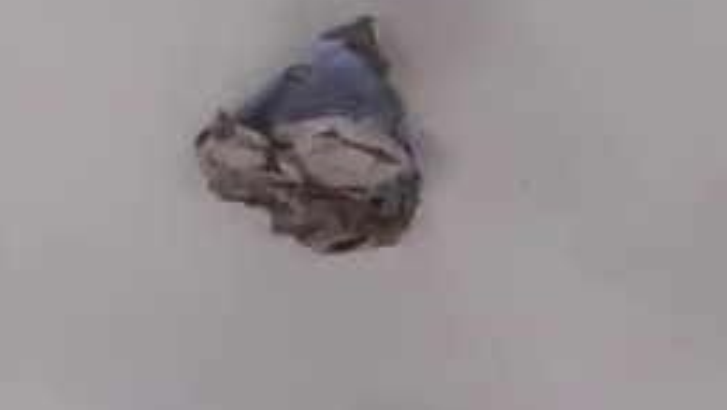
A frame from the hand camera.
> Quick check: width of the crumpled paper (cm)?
3.4
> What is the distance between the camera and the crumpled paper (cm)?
21.6
